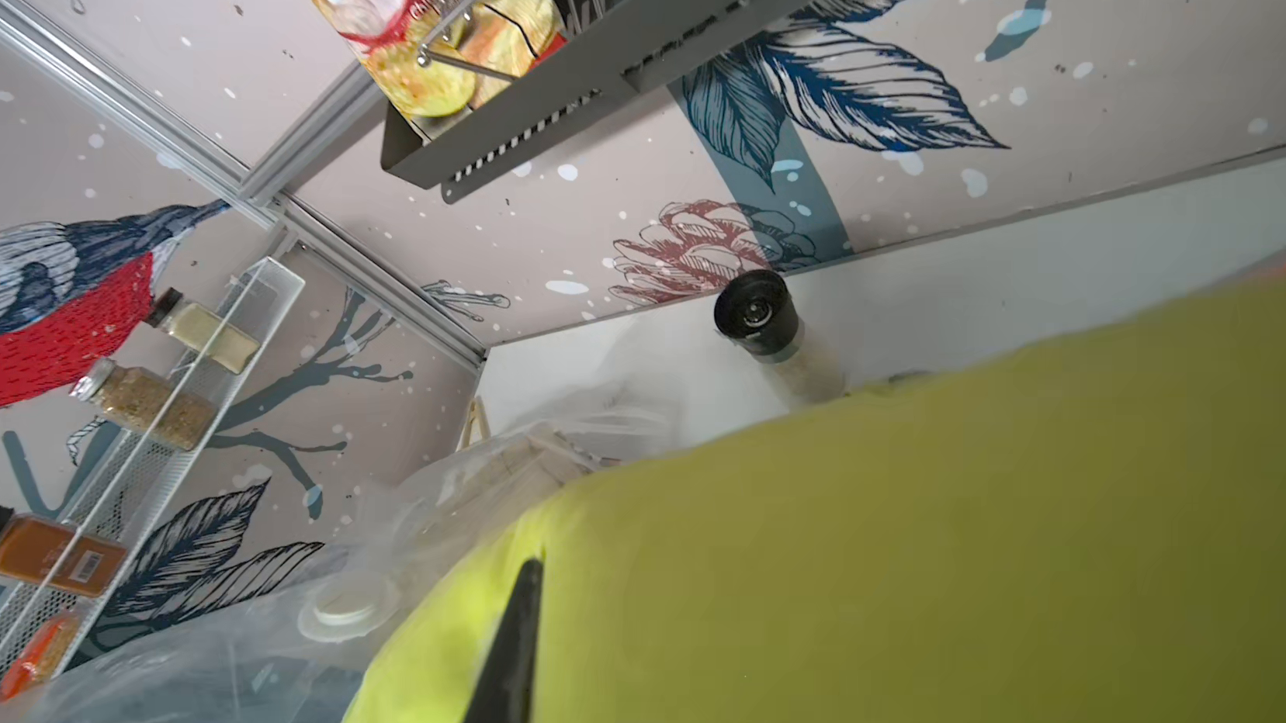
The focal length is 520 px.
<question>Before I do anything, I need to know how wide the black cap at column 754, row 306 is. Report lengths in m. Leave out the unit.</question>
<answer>0.060</answer>
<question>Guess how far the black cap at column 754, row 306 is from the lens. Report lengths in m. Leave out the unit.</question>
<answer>0.426</answer>
